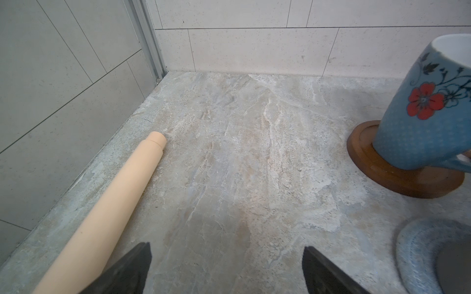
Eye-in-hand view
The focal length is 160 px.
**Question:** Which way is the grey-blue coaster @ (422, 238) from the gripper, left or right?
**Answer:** right

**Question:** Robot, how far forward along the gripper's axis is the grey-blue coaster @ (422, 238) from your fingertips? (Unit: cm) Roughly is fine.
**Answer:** 4

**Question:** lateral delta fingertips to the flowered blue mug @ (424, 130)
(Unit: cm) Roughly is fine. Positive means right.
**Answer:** 18

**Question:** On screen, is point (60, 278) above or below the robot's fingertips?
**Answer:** below

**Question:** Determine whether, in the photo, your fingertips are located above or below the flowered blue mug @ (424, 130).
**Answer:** below

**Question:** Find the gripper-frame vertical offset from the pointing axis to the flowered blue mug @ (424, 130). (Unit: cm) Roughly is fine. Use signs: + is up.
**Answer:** 4

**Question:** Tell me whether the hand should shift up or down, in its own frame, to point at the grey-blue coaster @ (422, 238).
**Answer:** down

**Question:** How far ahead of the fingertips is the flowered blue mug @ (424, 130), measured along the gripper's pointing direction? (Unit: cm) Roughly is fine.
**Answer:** 8

